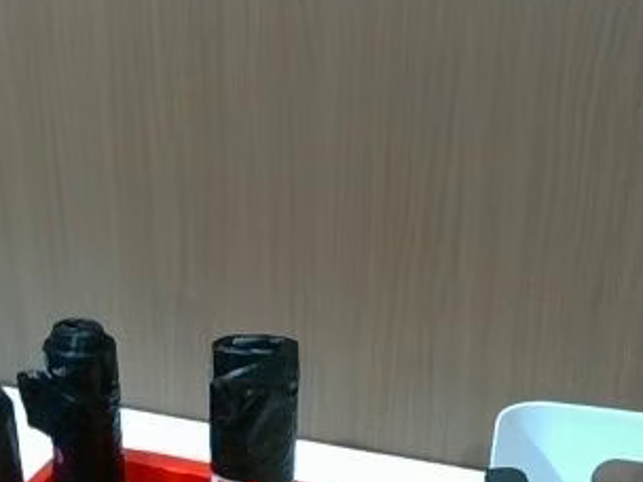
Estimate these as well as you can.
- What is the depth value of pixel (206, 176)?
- 60.8 cm
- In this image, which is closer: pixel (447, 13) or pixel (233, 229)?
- Pixel (447, 13)
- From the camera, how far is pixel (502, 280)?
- 57.1 cm
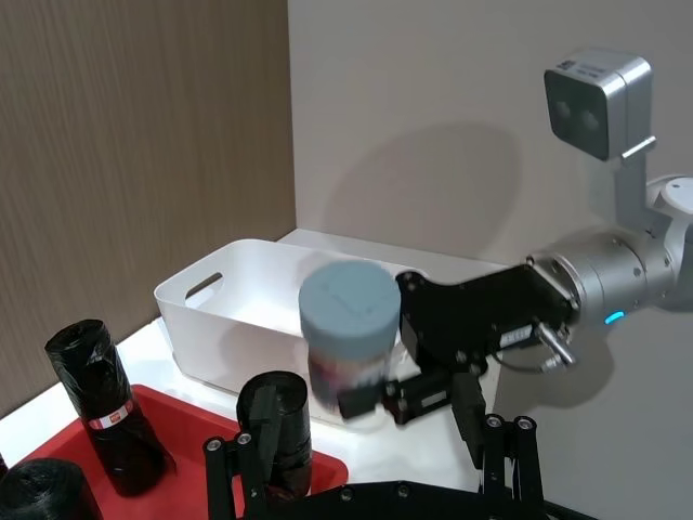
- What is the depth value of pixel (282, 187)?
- 89.8 cm
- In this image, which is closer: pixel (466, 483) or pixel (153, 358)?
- Pixel (466, 483)
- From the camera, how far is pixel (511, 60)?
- 68.2 cm
